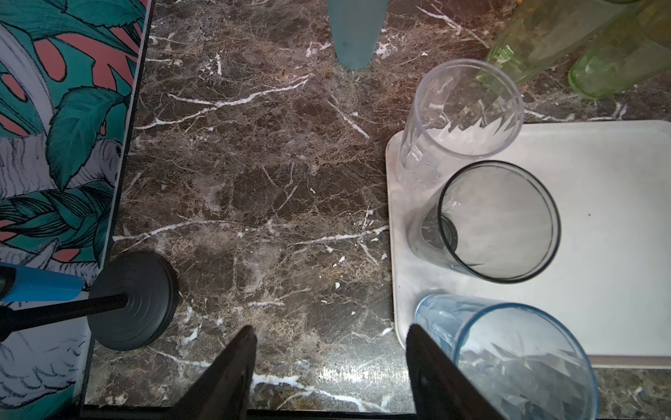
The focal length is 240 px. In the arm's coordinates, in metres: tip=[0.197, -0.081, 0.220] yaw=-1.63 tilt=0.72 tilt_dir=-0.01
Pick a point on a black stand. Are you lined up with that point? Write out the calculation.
Black stand: pixel (129, 307)
Where the gripper would land if lowered straight down: (335, 290)
Gap right in the image: about -0.254 m
Gap up in the image: about -0.019 m
Image right, in the arm's axes = (cos(yaw), sin(yaw)) = (cos(-1.63), sin(-1.63)) = (-0.059, -0.998)
Image up, in the arm's axes = (-sin(yaw), cos(yaw)) = (0.998, -0.059)
Move = gap right * image right + gap up * image up = -0.254 * (-0.059, -0.998) + (-0.019) * (0.998, -0.059) = (-0.004, 0.255) m
Target = tip + move = (0.197, -0.081) + (-0.004, 0.255) = (0.193, 0.174) m
Distance to move = sqrt((-0.004)^2 + 0.255^2) = 0.255 m
Lined up (within 0.02 m)? 0.255 >= 0.02, so no
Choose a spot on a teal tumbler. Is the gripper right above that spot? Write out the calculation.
Teal tumbler: pixel (355, 16)
Where the gripper would land if lowered straight down: (335, 290)
Gap right in the image: about 0.027 m
Gap up in the image: about 0.299 m
Image right, in the arm's axes = (cos(yaw), sin(yaw)) = (cos(-1.63), sin(-1.63)) = (-0.059, -0.998)
Image up, in the arm's axes = (-sin(yaw), cos(yaw)) = (0.998, -0.059)
Move = gap right * image right + gap up * image up = 0.027 * (-0.059, -0.998) + 0.299 * (0.998, -0.059) = (0.297, -0.045) m
Target = tip + move = (0.197, -0.081) + (0.297, -0.045) = (0.494, -0.126) m
Distance to move = sqrt(0.297^2 + (-0.045)^2) = 0.300 m
Lined up (within 0.02 m)? 0.300 >= 0.02, so no
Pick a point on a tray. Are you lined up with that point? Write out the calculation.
Tray: pixel (602, 167)
Where the gripper would land if lowered straight down: (335, 290)
Gap right in the image: about 0.347 m
Gap up in the image: about 0.143 m
Image right, in the arm's axes = (cos(yaw), sin(yaw)) = (cos(-1.63), sin(-1.63)) = (-0.059, -0.998)
Image up, in the arm's axes = (-sin(yaw), cos(yaw)) = (0.998, -0.059)
Move = gap right * image right + gap up * image up = 0.347 * (-0.059, -0.998) + 0.143 * (0.998, -0.059) = (0.122, -0.355) m
Target = tip + move = (0.197, -0.081) + (0.122, -0.355) = (0.319, -0.436) m
Distance to move = sqrt(0.122^2 + (-0.355)^2) = 0.375 m
Lined up (within 0.02 m)? 0.375 >= 0.02, so no
